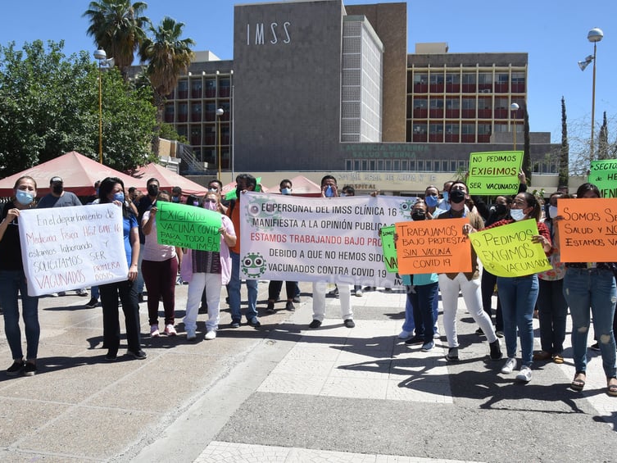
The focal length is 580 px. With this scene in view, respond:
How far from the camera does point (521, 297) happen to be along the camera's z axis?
19.1 ft

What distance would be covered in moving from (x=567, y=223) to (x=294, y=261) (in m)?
3.60

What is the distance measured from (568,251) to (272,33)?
60.5 meters

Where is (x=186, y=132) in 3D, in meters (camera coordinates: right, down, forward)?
(-16.93, -13.76, 79.92)

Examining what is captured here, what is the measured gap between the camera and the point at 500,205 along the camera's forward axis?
768cm

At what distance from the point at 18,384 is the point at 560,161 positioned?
28529 mm

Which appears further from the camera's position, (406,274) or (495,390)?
(406,274)

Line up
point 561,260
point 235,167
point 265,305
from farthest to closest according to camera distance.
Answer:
point 235,167, point 265,305, point 561,260

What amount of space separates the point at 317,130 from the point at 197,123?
2441cm

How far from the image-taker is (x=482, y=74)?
7529 cm

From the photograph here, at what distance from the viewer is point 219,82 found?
256 ft

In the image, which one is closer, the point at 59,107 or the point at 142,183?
the point at 142,183

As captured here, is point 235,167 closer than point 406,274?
No

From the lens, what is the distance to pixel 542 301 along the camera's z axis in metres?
6.71

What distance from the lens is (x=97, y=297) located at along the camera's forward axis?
975 centimetres

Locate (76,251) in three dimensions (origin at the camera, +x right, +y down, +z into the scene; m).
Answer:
(-2.44, 0.21, 6.06)

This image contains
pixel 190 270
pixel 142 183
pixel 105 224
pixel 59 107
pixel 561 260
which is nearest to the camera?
pixel 561 260

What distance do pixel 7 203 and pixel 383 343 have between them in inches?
182

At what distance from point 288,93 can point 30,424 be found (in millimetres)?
59637

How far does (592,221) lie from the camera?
5401 millimetres

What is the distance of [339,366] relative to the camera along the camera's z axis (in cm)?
630

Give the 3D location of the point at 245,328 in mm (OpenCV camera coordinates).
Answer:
(-892, 1368, 8147)

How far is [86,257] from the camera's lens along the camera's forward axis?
612cm
